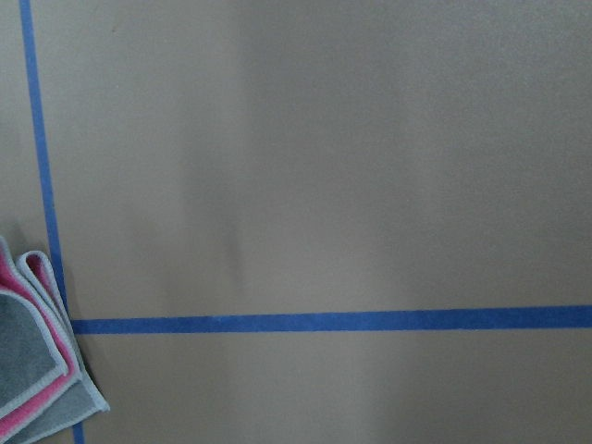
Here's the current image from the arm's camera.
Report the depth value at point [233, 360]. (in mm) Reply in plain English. In camera coordinates, point [233, 360] has a depth of 251 mm.
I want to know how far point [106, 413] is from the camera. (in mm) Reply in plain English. The distance between the lens and point [106, 413] is 287 mm.
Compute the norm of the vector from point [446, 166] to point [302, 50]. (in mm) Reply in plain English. From point [446, 166] to point [302, 50] it is 98 mm.
